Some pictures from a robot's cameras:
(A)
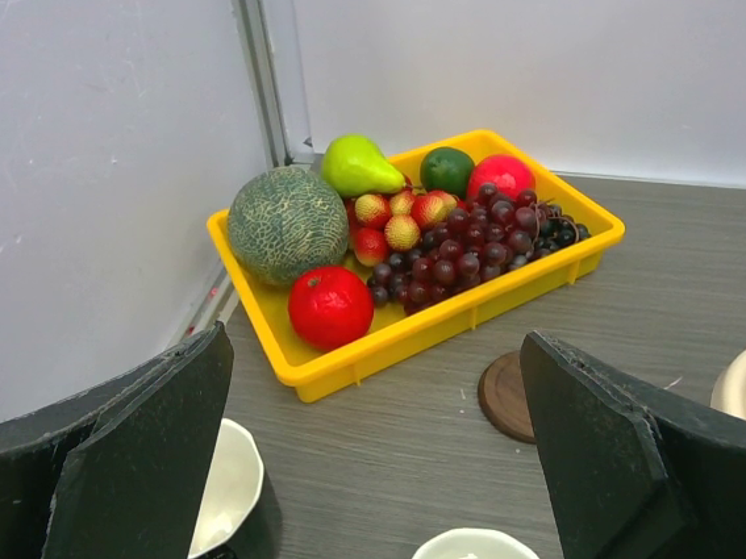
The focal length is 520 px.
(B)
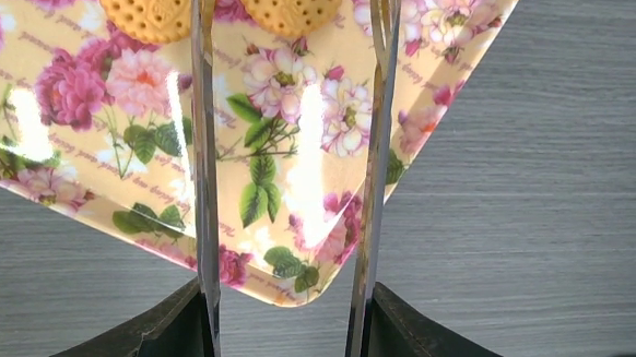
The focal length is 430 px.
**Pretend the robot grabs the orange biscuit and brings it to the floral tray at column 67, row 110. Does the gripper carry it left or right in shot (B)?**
left

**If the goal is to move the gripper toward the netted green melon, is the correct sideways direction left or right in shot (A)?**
left

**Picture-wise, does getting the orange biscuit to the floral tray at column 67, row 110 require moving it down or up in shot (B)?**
down

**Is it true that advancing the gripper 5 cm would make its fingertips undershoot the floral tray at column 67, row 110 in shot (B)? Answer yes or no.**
yes

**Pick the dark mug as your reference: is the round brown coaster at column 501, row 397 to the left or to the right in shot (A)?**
right

